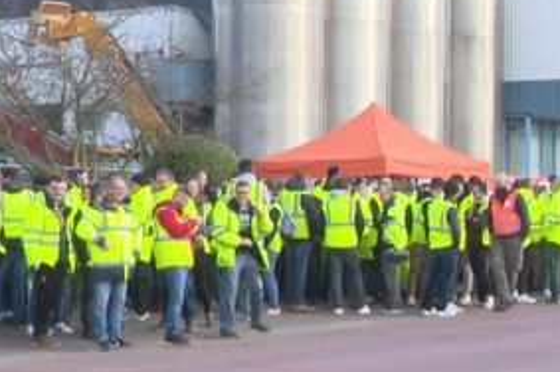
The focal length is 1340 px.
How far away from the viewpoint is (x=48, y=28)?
3355 cm

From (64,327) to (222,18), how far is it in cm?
2413

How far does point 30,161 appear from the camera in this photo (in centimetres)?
2732

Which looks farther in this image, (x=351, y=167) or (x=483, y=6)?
(x=483, y=6)

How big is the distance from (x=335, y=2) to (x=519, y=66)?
841cm

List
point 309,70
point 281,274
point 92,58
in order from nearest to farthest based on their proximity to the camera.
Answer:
point 281,274, point 92,58, point 309,70

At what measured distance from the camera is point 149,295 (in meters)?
17.7

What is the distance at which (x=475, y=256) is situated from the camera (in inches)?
770

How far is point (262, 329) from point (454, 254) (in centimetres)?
336

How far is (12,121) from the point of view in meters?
30.8

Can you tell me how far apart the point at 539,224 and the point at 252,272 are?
5.68 metres

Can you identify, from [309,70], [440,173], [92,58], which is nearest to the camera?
[440,173]

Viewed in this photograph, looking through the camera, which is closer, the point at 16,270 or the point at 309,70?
the point at 16,270

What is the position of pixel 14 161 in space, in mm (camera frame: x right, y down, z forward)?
(-5684, -547, 29553)

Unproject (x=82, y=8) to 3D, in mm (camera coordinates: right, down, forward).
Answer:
(-6040, -5431, 41580)

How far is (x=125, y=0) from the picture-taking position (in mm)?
42550

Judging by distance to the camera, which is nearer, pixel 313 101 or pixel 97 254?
pixel 97 254

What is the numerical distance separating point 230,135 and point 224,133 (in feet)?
0.59

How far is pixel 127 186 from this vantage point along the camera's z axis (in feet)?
49.5

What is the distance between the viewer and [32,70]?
3083 cm

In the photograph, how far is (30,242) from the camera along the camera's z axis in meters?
15.3

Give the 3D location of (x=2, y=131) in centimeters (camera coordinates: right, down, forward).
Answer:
(-590, -118, 2932)

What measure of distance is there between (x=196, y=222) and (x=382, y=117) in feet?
29.5
